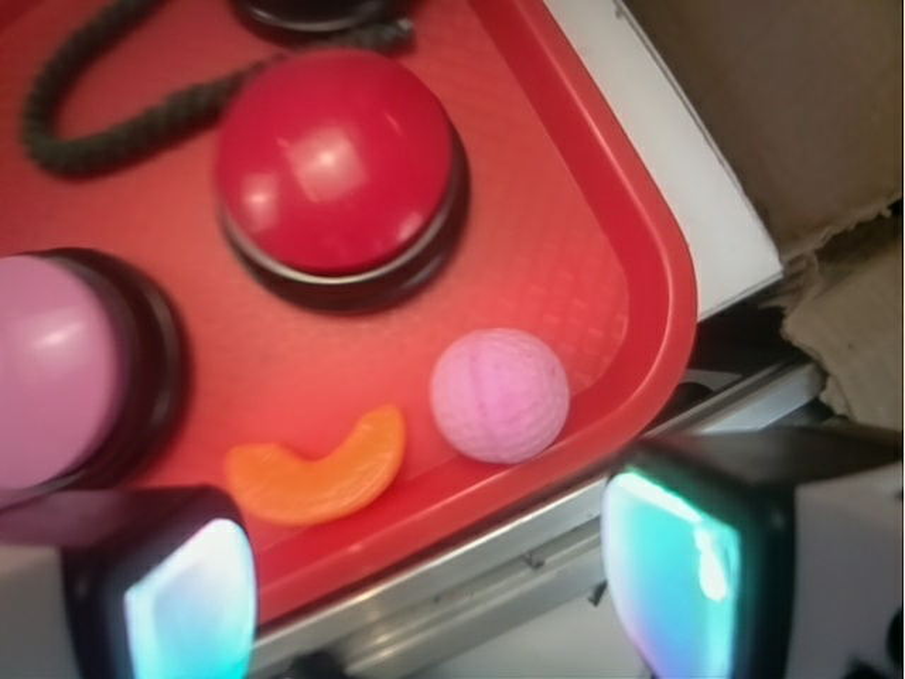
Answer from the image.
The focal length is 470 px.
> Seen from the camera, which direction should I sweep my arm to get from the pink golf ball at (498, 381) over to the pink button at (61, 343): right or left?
Left
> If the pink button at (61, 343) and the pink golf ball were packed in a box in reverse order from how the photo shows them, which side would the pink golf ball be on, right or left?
Left
